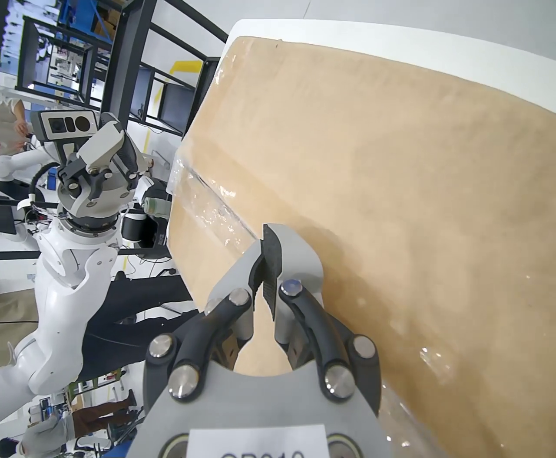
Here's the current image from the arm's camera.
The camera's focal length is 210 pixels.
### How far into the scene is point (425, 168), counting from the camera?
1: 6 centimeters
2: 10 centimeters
2

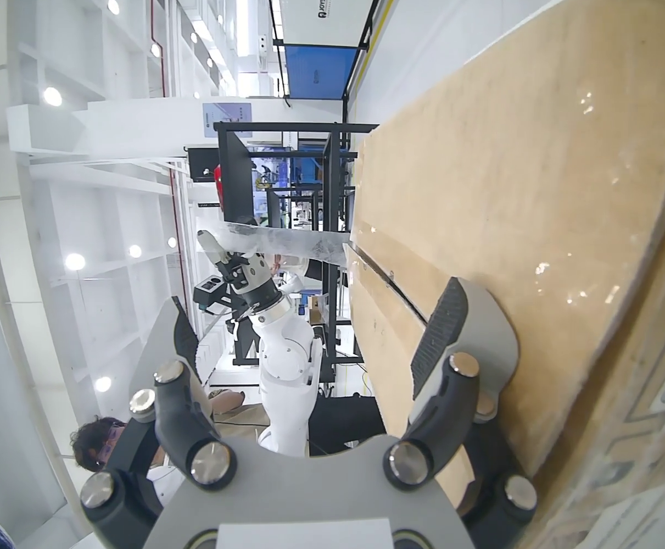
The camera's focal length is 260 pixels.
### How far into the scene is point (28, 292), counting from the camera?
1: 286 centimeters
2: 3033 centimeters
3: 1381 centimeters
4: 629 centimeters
1

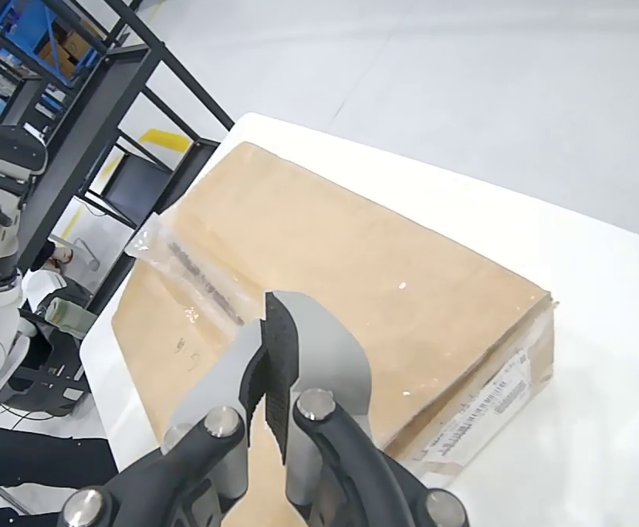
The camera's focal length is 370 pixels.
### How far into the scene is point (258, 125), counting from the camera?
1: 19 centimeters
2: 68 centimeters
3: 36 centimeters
2

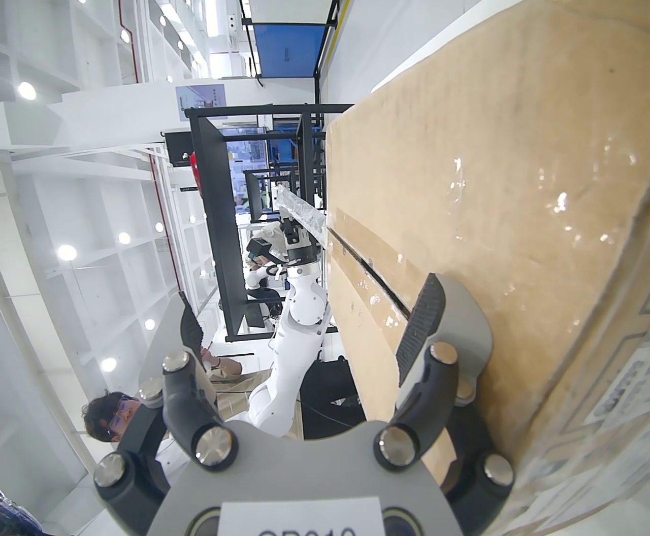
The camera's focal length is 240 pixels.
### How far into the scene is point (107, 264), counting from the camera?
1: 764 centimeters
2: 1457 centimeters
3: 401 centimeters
3

